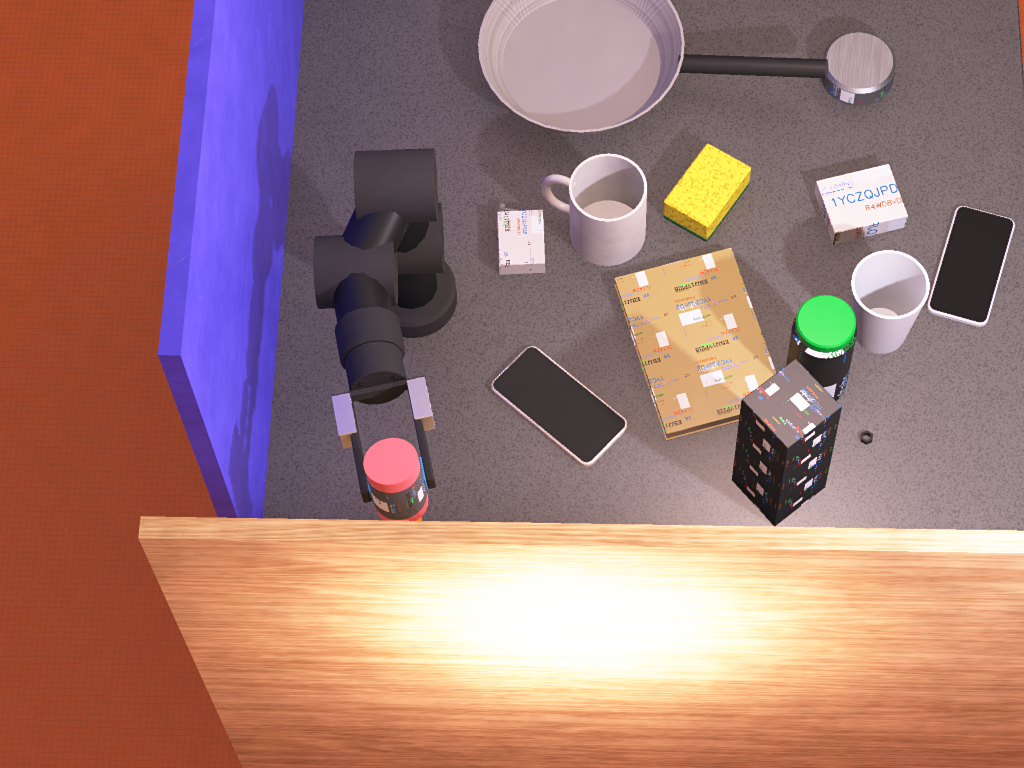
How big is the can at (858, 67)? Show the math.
True span ≈ 8.9 cm
Opposite edges: (855, 105), (862, 32)
Span in pixels = sqrt((862 - 855)^2 + (105 - 32)^2) = 73 px
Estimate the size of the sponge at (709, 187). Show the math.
True span ≈ 10.0 cm
Opposite edges: (681, 227), (732, 157)
Span in pixels = sqrt((732 - 681)^2 + (227 - 157)^2) = 87 px
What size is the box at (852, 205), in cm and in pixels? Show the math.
True span ≈ 9.0 cm
Opposite edges: (822, 213), (899, 194)
Span in pixels = sqrt((899 - 822)^2 + (213 - 194)^2) = 79 px
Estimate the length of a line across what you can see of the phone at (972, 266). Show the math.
True span ≈ 6.8 cm
Opposite edges: (941, 257), (1000, 274)
Span in pixels = sqrt((1000 - 941)^2 + (274 - 257)^2) = 61 px
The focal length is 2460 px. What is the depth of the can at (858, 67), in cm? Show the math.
Distance from the camera = focal length * true span / span in pixels = 2460 * 8.9 / 73 = 299.9 cm
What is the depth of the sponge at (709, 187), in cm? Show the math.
Distance from the camera = focal length * true span / span in pixels = 2460 * 10.0 / 87 = 282.8 cm
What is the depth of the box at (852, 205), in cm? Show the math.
Distance from the camera = focal length * true span / span in pixels = 2460 * 9.0 / 79 = 280.3 cm
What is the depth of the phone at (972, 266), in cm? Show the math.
Distance from the camera = focal length * true span / span in pixels = 2460 * 6.8 / 61 = 274.2 cm
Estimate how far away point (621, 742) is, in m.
2.551
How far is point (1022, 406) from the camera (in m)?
2.691
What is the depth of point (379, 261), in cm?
250.9
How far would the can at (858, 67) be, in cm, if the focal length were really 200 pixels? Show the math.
Distance from the camera = focal length * true span / span in pixels = 200 * 8.9 / 73 = 24.4 cm
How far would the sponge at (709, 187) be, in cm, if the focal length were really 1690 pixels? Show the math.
Distance from the camera = focal length * true span / span in pixels = 1690 * 10.0 / 87 = 194.3 cm
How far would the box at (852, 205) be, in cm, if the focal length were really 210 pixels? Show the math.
Distance from the camera = focal length * true span / span in pixels = 210 * 9.0 / 79 = 23.9 cm
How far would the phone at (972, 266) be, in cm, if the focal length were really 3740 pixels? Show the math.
Distance from the camera = focal length * true span / span in pixels = 3740 * 6.8 / 61 = 416.9 cm
